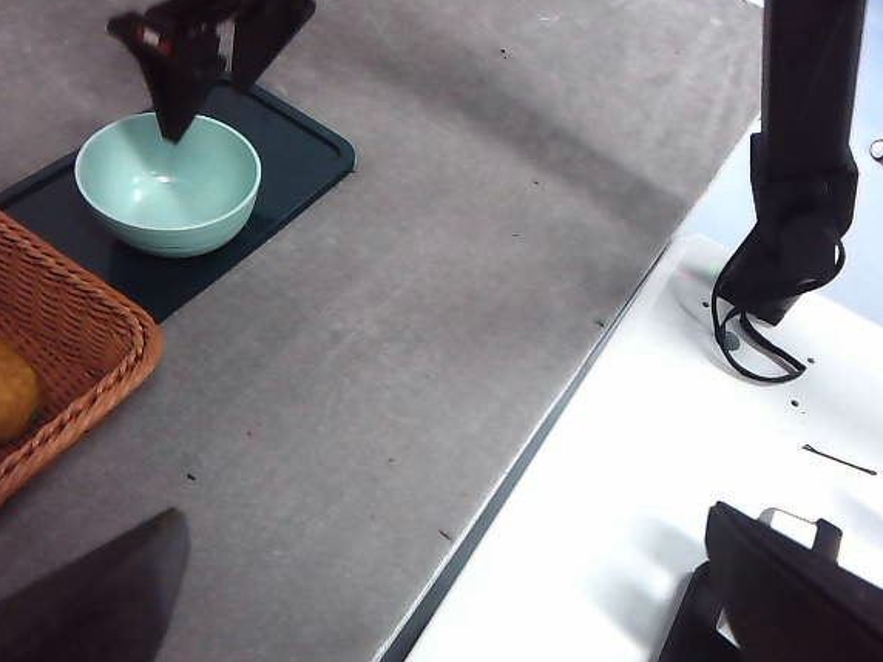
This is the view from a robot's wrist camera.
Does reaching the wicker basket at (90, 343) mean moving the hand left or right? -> left
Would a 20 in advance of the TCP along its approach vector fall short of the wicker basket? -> no
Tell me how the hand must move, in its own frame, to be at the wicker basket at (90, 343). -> left: 8.7 in; down: 2.8 in; forward: 11.9 in
